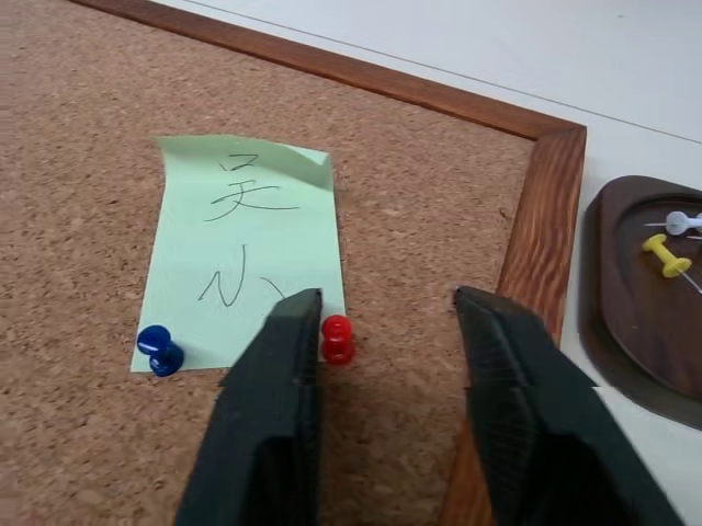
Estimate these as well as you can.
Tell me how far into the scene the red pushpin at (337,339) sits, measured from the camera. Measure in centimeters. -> I'd say 9.7 centimeters.
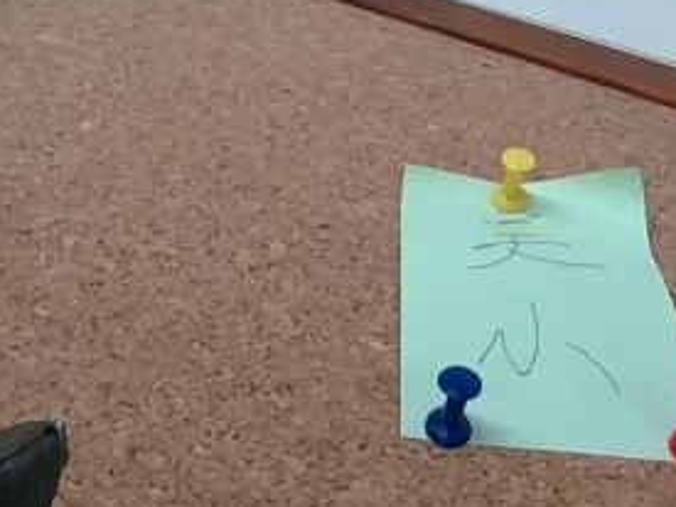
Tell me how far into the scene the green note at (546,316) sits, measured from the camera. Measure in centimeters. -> I'd say 17.6 centimeters.
